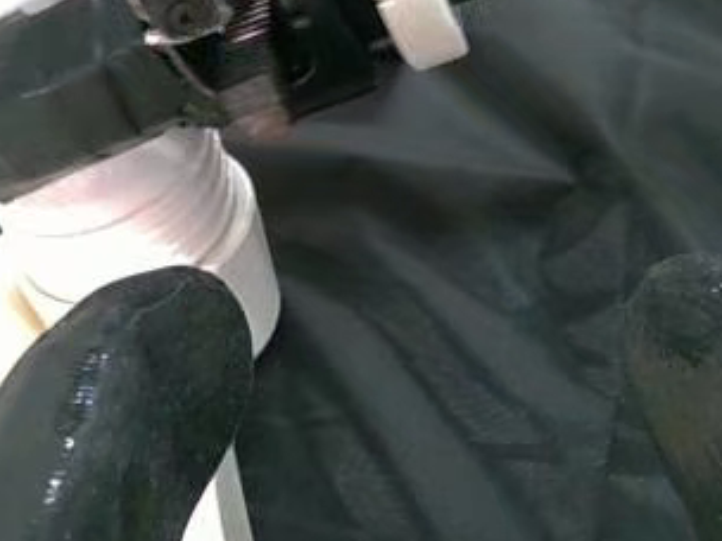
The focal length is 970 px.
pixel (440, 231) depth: 0.245 metres
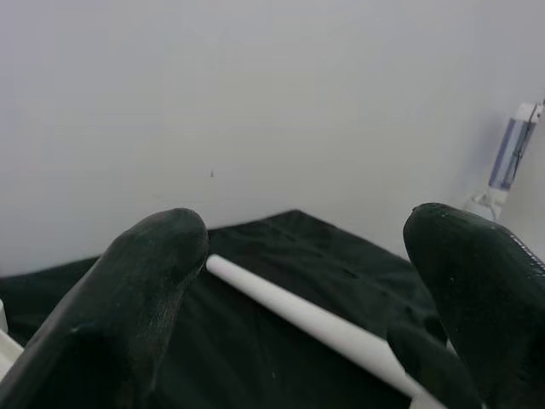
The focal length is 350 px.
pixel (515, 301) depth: 0.061 metres
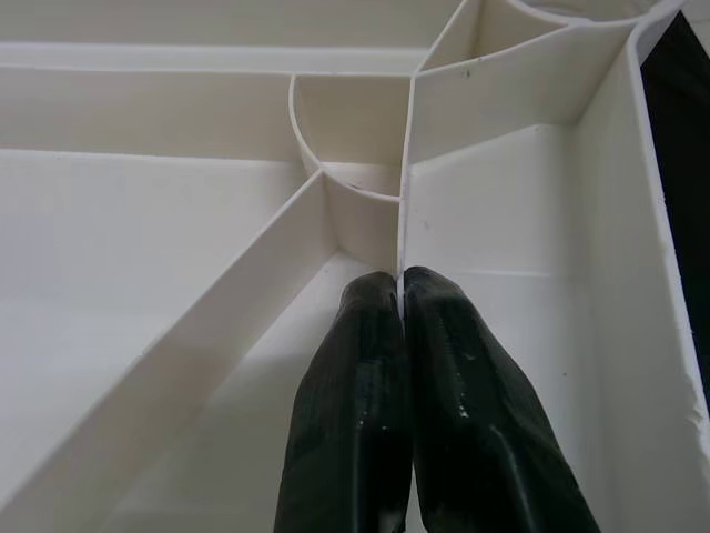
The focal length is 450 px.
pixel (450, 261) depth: 0.126 metres
